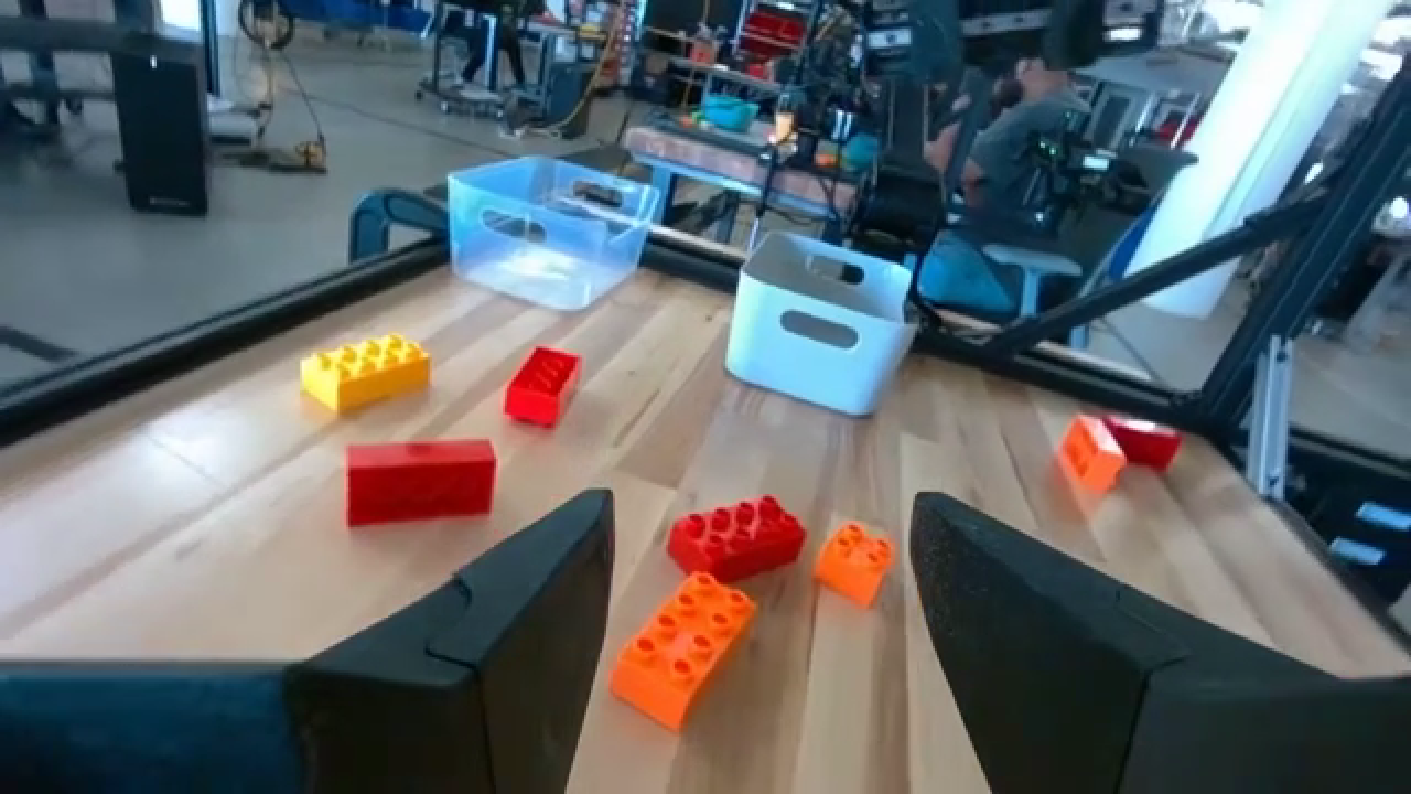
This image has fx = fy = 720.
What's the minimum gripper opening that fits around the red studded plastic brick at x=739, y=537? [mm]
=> 36 mm
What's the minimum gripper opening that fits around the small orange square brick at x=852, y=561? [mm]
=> 34 mm
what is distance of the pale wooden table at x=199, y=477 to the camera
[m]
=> 0.32 m
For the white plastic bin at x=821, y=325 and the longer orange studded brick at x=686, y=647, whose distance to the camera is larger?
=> The white plastic bin
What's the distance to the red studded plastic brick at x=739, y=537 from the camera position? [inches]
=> 14 in
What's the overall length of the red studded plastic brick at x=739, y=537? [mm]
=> 68 mm
